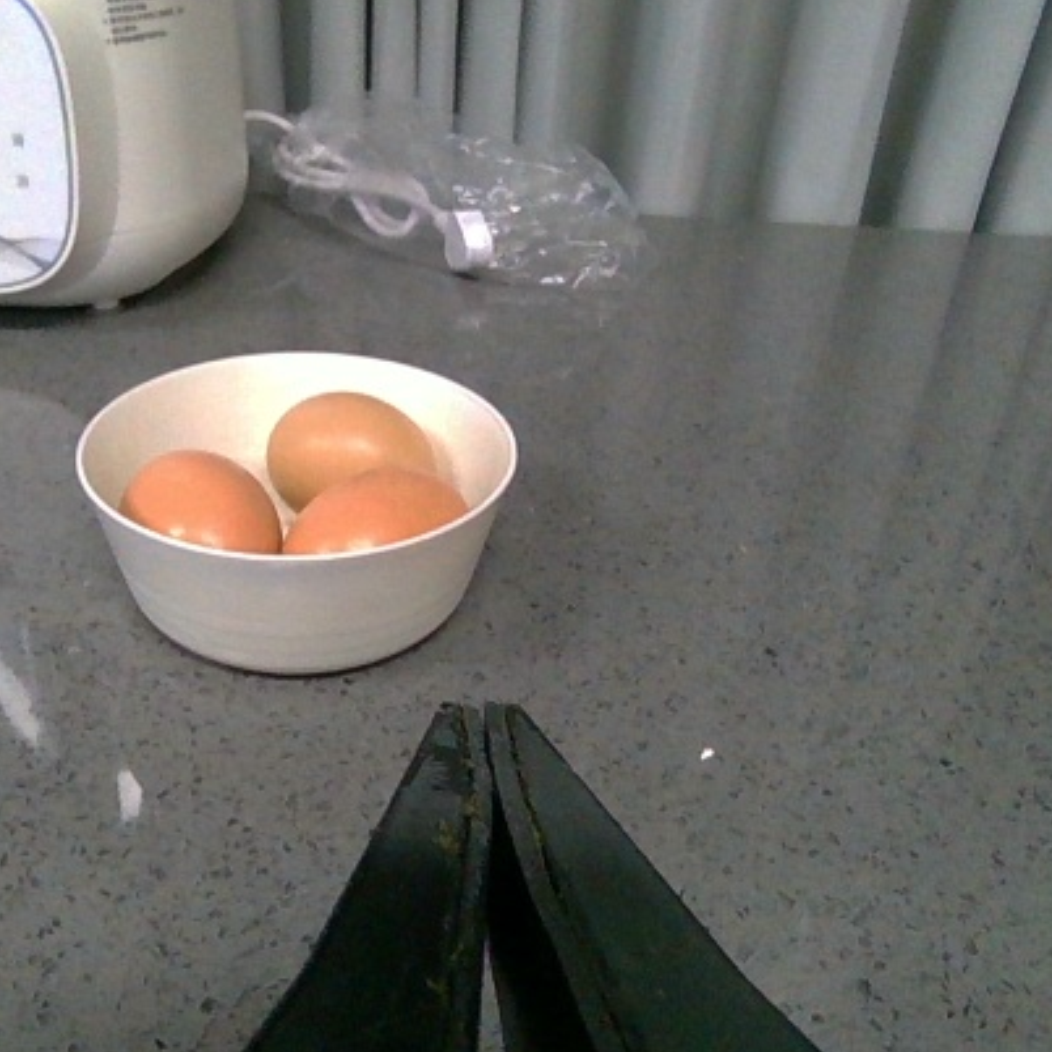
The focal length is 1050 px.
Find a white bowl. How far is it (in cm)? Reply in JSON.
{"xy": [278, 616], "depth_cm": 25.3}
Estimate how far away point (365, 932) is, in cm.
6.9
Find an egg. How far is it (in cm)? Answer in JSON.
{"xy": [197, 498], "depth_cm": 27.3}
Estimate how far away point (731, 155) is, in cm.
69.4
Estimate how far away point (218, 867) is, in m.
0.220
